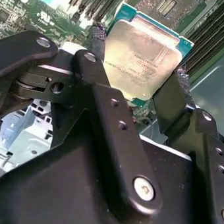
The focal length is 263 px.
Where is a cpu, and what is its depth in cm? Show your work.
Location: (142, 59)
Opposite edges: (105, 38), (169, 76)
Size in pixels = sqrt((169 - 105)**2 + (76 - 38)**2) = 74 px
Actual size ~ 4.2 cm
Distance from the camera = focal length * actual size / size in pixels = 263 * 4.2 / 74 = 14.9 cm
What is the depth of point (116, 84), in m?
0.152
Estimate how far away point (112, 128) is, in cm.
7.4
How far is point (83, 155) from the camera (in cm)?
7.1
